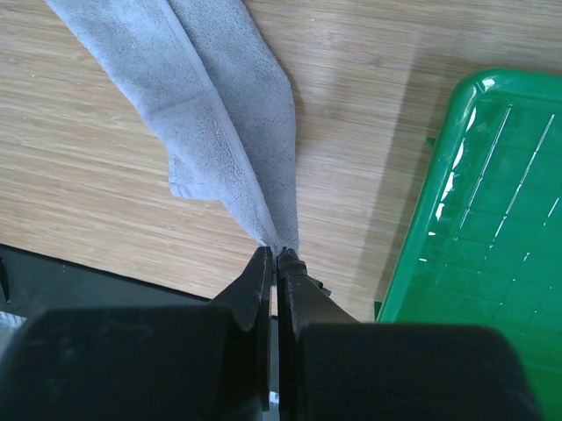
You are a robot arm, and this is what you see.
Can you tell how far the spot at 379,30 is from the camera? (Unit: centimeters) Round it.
22 centimeters.

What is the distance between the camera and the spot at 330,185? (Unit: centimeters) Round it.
28 centimeters.

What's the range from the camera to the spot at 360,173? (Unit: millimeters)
267 millimeters.

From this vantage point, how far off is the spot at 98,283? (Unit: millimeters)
380 millimeters.

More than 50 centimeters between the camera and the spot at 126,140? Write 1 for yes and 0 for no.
0

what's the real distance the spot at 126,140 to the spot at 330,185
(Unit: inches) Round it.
7 inches.

